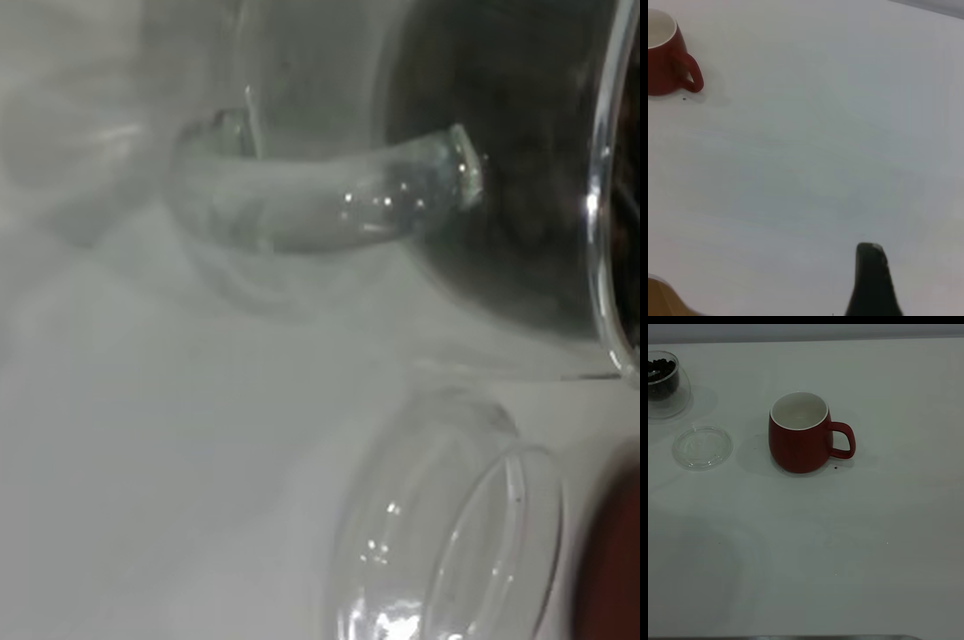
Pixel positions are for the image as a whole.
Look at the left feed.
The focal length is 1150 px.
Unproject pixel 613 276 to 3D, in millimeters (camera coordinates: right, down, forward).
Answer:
(44, -7, 173)

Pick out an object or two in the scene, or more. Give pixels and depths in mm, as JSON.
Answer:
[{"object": "red cup", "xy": [617, 601], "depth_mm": 381}, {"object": "coffee cup", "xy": [335, 201], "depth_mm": 153}]

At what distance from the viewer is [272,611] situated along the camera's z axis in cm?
25.5

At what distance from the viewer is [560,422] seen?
361 millimetres

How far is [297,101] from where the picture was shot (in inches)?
8.97

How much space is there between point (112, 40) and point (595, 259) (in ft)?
0.28

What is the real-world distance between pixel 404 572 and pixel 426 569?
0.01 metres

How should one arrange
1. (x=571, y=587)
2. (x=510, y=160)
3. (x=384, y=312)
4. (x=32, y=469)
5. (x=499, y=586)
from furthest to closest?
(x=571, y=587), (x=499, y=586), (x=384, y=312), (x=32, y=469), (x=510, y=160)

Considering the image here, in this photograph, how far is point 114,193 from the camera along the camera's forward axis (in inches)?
7.67

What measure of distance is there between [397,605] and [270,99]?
0.469ft

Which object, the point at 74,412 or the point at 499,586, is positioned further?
the point at 499,586

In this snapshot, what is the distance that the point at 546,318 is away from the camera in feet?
0.60

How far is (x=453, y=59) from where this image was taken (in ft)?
0.59

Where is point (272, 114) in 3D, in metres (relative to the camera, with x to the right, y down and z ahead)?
(-0.009, -0.039, 0.222)

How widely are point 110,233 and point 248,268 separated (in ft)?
0.12

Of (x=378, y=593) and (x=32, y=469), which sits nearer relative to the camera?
(x=32, y=469)

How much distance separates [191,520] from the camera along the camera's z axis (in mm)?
227

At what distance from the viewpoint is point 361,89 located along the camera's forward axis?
0.24 meters
